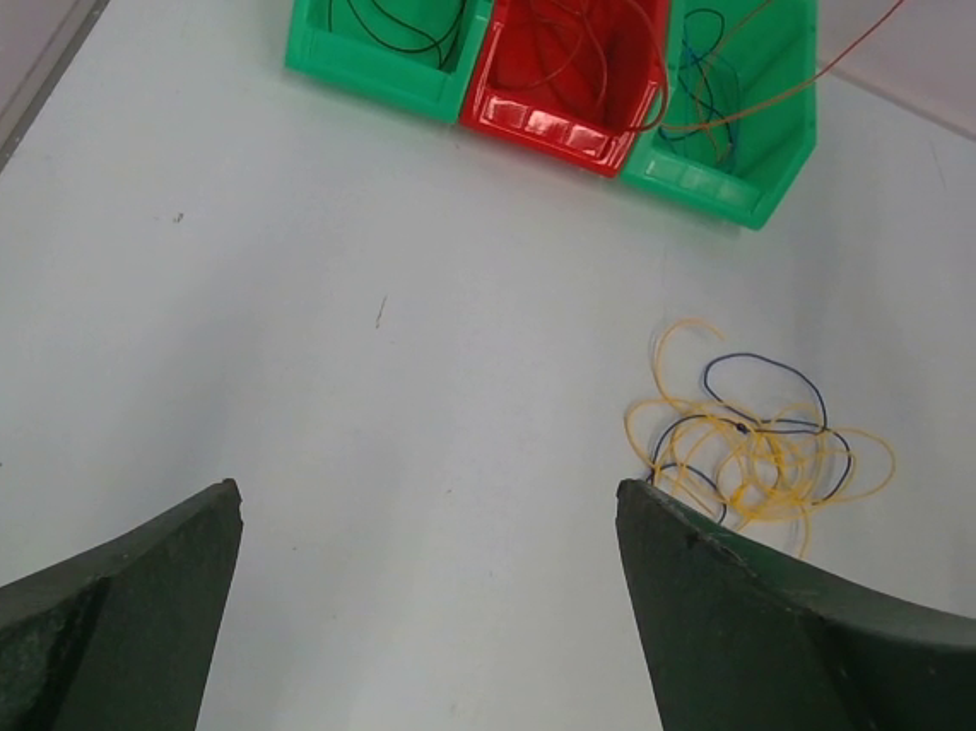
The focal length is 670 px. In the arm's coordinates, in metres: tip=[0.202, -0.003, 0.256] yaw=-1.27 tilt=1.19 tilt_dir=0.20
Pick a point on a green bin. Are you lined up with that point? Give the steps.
Green bin: pixel (370, 52)
Spot straight below the gripper: (335, 571)
Offset right in the image ~ 0.006 m
Offset up in the image ~ 0.326 m
Image right, in the arm's axes = (cos(yaw), sin(yaw)) = (cos(-1.27), sin(-1.27)) = (0.296, -0.955)
Image up, in the arm's axes = (-sin(yaw), cos(yaw)) = (0.955, 0.296)
Move = offset right * image right + offset up * image up = 0.006 * (0.296, -0.955) + 0.326 * (0.955, 0.296) = (0.313, 0.091) m
New position = tip + move = (0.202, -0.003) + (0.313, 0.091) = (0.515, 0.088) m
Distance to move = sqrt(0.313**2 + 0.091**2) = 0.326 m
Lined up (within 0.02 m)? 0.326 >= 0.02, so no
